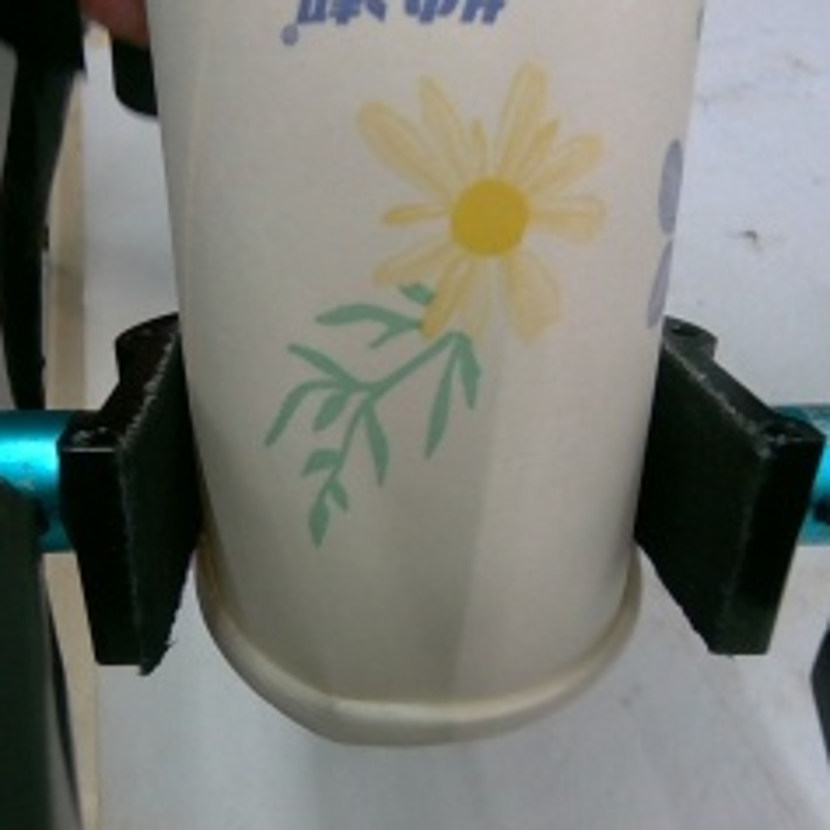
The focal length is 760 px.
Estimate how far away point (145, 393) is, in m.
0.087
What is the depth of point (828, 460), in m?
0.080
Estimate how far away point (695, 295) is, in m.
0.275
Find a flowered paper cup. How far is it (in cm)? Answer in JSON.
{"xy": [418, 341], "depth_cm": 7.3}
